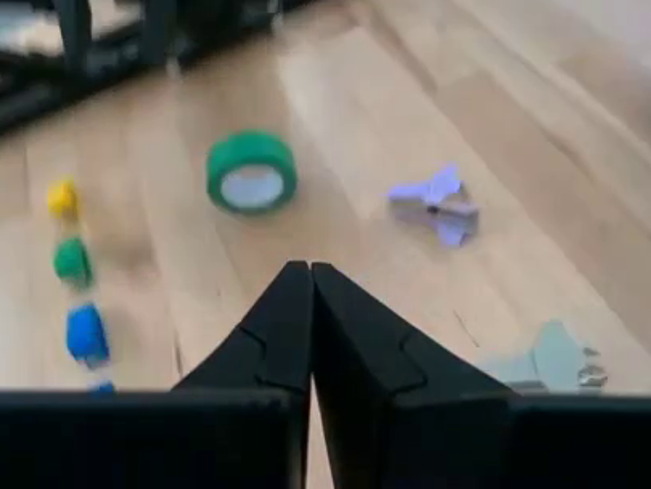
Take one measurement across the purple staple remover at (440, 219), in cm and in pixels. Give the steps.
True size ≈ 4.6 cm
Edges: (421, 182), (454, 245)
Apparent size = √((454 - 421)² + (245 - 182)²) = 71 px
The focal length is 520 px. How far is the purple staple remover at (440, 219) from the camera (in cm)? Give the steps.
Depth = focal length · true size / apparent size = 520 · 4.6 / 71 = 33.7 cm
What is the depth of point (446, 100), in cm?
39.5
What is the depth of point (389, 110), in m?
0.402
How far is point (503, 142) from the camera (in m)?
0.361
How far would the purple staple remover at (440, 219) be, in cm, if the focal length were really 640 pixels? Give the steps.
Depth = focal length · true size / apparent size = 640 · 4.6 / 71 = 41.5 cm
